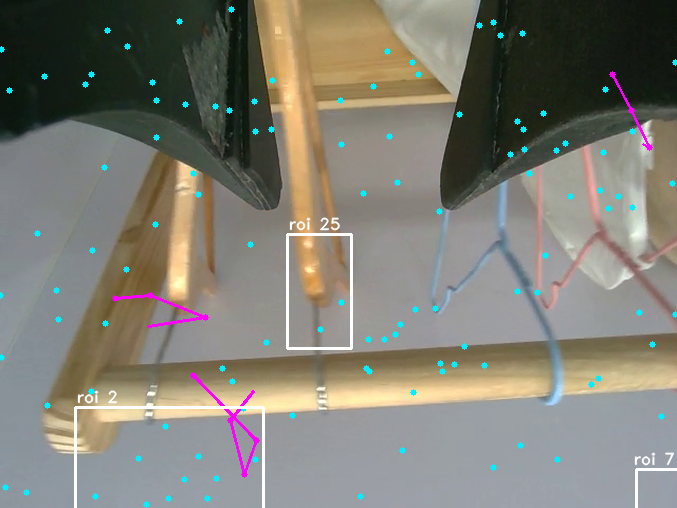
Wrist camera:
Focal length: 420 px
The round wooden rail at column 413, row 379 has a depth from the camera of 20.5 cm.
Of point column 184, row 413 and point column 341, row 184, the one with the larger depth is point column 341, row 184.
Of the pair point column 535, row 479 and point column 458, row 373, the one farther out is point column 535, row 479.
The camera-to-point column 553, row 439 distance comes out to 38.9 cm.
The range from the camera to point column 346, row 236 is 55.4 cm.
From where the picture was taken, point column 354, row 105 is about 66.3 cm away.
